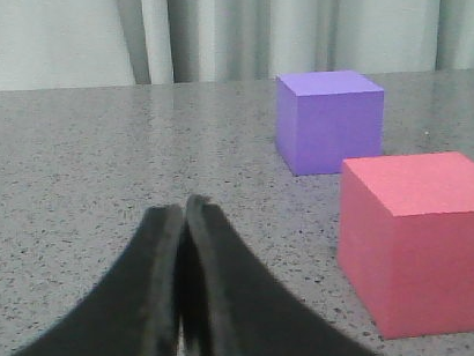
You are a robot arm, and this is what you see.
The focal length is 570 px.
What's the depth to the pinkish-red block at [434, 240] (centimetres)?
23.0
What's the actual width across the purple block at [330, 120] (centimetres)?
8.2
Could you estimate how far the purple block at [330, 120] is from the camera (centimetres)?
39.1
